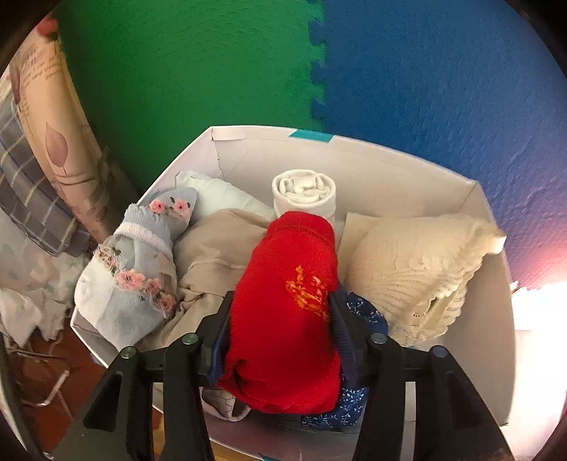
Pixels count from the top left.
[request] Which is closest to the camera between the point at (426, 112) and the point at (425, 318)?
[reply] Of the point at (426, 112) and the point at (425, 318), the one in front from the camera's view is the point at (425, 318).
[request] Estimate the distance between the camera and the point at (455, 237). I need it in inches.
[reply] In camera coordinates, the point at (455, 237) has a depth of 4.5 in.
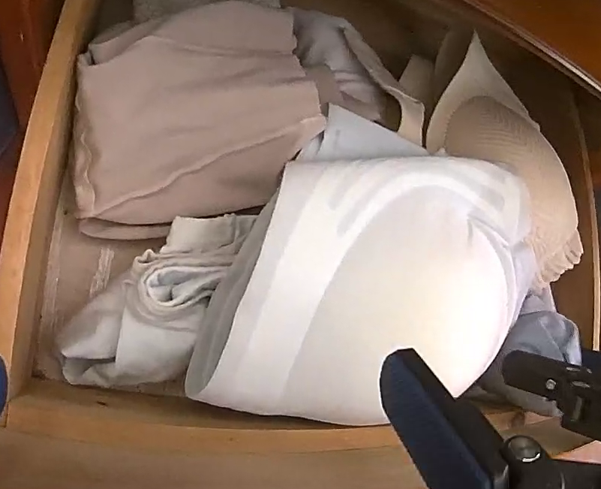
[request] Which is closest to the camera between the point at (387, 108) and the point at (196, 308)?
[reply] Of the point at (387, 108) and the point at (196, 308), the one in front from the camera's view is the point at (196, 308).
[request] Estimate the distance between the camera and the point at (211, 291). I need it in inches.
[reply] In camera coordinates, the point at (211, 291) has a depth of 6.6 in.
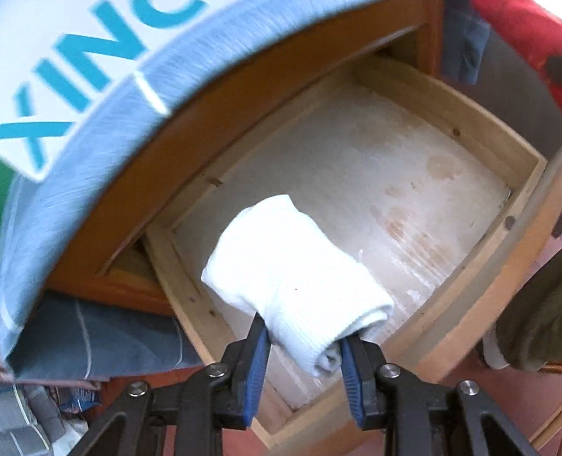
[request] Estimate the distance between the camera and the point at (356, 227). I need it in inches.
[reply] In camera coordinates, the point at (356, 227) has a depth of 10.0 in.
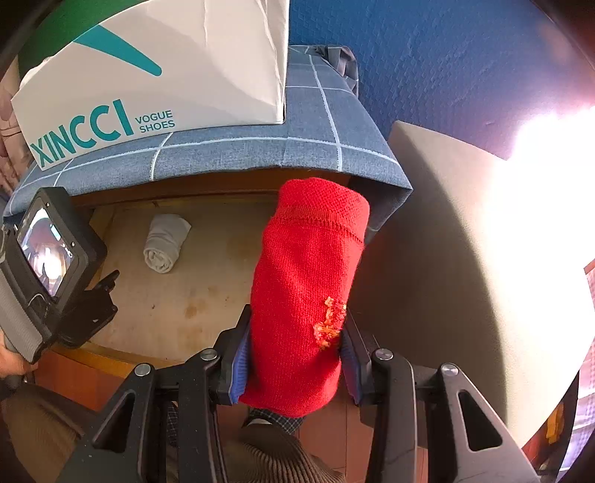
[request] Estimate the distance between the camera and the point at (167, 263). I need it in inches.
[reply] In camera coordinates, the point at (167, 263) has a depth of 11.2 in.
